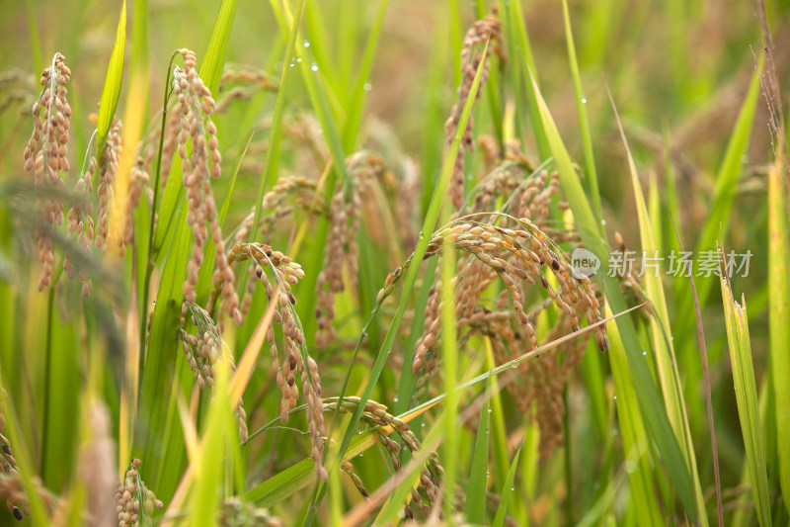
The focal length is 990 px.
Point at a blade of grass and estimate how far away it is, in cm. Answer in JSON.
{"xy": [624, 322], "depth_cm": 65.2}
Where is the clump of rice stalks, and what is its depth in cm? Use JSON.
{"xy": [200, 180], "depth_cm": 52.7}
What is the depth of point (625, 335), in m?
0.651
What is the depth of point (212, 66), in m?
0.635
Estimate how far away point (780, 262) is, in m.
0.685
